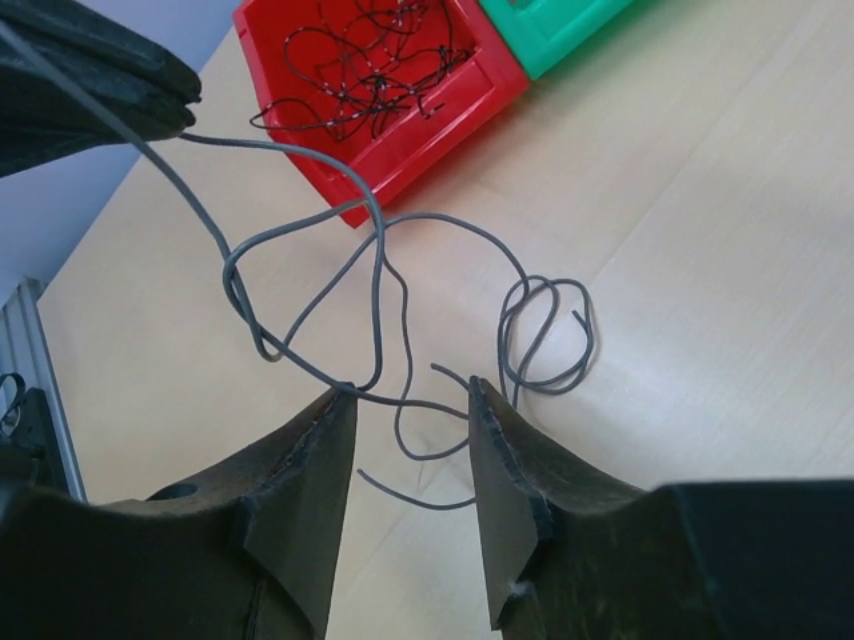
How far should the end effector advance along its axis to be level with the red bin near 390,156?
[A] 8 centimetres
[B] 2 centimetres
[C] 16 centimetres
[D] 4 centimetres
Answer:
[C] 16 centimetres
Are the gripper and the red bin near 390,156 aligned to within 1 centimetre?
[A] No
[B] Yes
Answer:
[A] No
